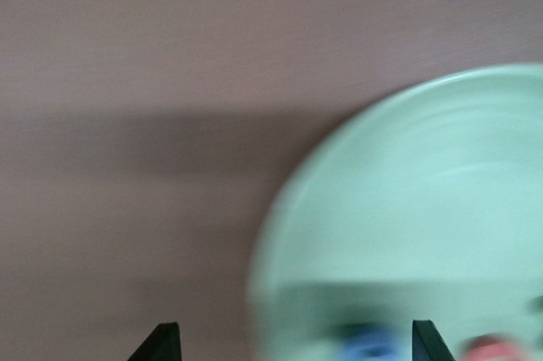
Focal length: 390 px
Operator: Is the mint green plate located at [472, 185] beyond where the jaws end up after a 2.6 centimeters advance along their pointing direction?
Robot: No
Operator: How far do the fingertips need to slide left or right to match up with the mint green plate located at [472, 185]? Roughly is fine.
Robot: 3 inches right
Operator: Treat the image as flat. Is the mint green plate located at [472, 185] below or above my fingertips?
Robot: Above
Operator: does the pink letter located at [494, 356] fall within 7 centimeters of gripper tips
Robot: No
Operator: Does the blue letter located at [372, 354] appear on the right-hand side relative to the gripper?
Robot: Yes
